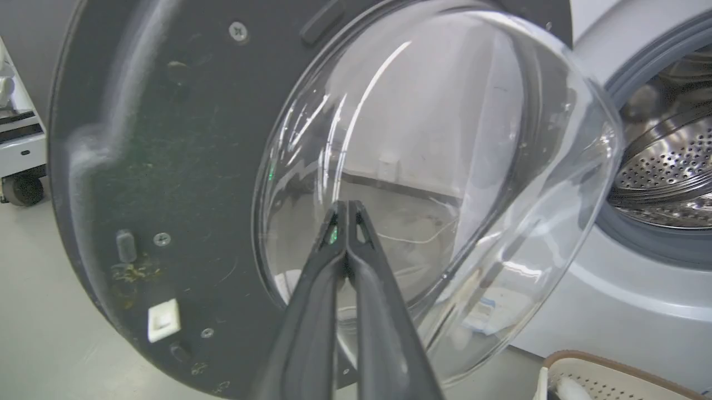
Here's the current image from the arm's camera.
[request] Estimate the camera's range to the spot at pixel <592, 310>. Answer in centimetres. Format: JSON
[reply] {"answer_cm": 44.2}
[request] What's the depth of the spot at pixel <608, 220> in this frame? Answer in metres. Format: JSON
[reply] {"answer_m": 0.390}
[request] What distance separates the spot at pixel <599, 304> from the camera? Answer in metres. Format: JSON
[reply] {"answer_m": 0.430}
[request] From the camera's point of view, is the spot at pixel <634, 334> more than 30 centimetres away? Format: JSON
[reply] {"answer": true}
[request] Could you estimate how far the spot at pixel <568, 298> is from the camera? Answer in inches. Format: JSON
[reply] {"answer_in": 17.9}
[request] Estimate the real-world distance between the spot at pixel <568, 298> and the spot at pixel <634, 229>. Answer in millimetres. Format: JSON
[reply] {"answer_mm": 154}
